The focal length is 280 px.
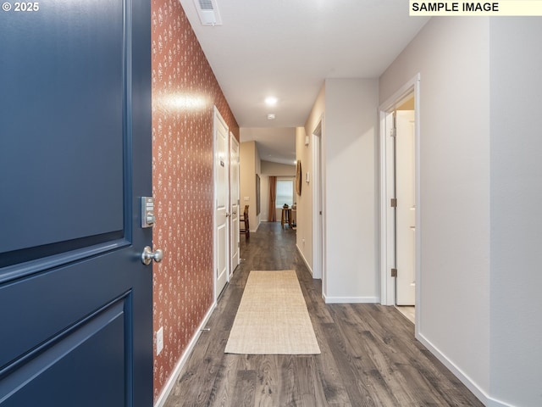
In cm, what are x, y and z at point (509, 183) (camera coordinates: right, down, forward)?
(117, -10, 136)

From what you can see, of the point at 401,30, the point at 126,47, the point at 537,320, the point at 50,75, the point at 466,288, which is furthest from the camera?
the point at 401,30

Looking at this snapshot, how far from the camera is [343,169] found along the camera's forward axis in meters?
2.84

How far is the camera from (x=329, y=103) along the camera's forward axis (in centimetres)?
285

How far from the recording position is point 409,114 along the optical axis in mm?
2686

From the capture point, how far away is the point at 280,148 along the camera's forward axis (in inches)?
365

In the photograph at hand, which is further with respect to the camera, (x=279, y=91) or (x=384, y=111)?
(x=279, y=91)

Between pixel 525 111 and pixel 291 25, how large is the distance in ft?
4.92

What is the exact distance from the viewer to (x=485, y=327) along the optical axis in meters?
1.42

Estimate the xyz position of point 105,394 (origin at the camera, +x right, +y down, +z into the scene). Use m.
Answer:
(-0.43, 0.49, 0.71)

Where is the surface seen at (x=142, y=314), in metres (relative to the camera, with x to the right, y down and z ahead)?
(-0.41, 0.36, 0.89)

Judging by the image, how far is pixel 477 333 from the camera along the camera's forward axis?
148 centimetres

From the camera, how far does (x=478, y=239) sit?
1.47m

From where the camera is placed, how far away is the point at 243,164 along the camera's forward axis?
343 inches

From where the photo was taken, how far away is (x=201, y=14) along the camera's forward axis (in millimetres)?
1835

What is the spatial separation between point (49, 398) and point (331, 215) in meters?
2.55

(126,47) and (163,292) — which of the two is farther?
(163,292)

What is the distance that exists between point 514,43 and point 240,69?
2028 millimetres

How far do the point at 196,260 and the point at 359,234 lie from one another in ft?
5.42

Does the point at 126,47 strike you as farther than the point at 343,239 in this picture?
No

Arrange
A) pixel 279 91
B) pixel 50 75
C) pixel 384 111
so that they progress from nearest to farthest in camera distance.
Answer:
1. pixel 50 75
2. pixel 384 111
3. pixel 279 91

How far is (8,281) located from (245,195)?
8507 millimetres

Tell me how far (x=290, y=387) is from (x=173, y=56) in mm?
2046
